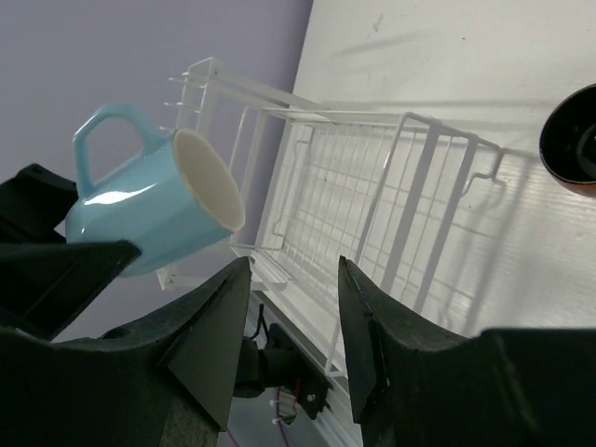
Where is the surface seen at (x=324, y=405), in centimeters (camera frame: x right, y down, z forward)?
(3.0, 28.4, 56.0)

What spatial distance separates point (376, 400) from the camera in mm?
67

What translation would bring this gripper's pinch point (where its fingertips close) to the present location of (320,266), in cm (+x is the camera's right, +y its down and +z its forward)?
(3.2, 5.8, 47.1)

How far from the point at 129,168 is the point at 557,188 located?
349mm

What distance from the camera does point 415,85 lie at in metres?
0.485

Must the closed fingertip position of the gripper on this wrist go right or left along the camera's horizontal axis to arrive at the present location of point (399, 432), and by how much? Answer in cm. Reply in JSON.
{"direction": "right", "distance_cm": 2.2}

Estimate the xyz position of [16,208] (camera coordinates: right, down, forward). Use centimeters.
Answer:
(-22.5, -1.0, 28.2)

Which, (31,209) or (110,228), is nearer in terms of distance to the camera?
(110,228)

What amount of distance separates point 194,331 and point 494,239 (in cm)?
35.9

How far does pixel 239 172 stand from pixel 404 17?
1.452 feet

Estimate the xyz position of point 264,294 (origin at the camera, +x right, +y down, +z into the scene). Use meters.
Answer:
(-0.086, 0.157, 0.782)

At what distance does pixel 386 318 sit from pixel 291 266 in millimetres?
622

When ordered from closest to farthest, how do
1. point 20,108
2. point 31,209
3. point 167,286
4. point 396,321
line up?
point 396,321 → point 31,209 → point 167,286 → point 20,108

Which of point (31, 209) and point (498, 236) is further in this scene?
point (498, 236)

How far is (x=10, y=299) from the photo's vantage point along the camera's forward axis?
0.230m

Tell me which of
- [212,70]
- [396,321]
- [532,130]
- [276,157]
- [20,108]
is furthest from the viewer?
[276,157]

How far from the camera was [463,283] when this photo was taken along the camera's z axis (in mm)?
390

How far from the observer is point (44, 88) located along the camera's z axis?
0.615m

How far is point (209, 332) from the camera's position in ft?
0.297

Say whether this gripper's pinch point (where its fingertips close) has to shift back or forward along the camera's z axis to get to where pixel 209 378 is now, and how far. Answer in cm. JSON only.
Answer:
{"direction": "back", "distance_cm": 5.8}

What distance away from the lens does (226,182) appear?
284 millimetres

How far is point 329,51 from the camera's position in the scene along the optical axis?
0.687 meters

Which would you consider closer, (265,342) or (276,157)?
(265,342)

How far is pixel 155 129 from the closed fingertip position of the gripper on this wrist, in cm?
14.3

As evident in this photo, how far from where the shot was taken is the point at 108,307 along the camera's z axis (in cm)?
75.4

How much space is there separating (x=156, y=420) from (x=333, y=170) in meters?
0.569

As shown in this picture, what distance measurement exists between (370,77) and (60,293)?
503 mm
